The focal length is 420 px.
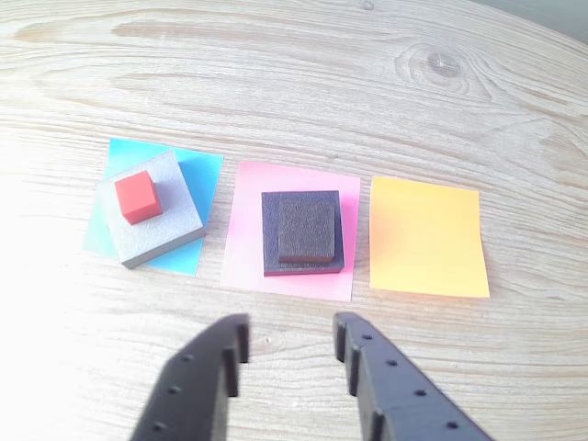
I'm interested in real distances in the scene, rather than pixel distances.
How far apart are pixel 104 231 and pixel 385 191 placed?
0.810 ft

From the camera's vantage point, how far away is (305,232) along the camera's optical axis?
31.1cm

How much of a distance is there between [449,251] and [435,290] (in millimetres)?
38

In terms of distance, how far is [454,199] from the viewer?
357 mm

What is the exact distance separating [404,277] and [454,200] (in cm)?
8.9

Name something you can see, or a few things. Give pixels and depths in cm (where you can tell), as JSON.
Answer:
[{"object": "blue paper square", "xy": [200, 175], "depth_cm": 36.1}, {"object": "tiny red cube", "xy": [139, 197], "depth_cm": 30.6}, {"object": "pink paper square", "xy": [245, 272]}, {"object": "medium black block", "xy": [272, 235], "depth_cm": 31.9}, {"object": "wide flat grey block", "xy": [170, 230], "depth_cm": 31.7}, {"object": "small dark grey block", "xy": [307, 230], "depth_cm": 31.2}]

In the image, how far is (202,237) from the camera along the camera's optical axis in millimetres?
340

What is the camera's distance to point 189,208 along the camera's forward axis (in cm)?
32.5

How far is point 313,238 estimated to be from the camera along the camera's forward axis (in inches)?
12.19

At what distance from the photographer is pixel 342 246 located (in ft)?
1.063

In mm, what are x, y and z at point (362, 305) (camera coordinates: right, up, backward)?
(61, -77, -324)

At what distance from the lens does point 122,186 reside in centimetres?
30.9

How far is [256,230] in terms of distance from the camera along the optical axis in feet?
1.136

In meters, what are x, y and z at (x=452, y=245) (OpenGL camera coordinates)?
(0.145, -0.032, -0.341)

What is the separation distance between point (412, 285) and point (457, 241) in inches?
2.32
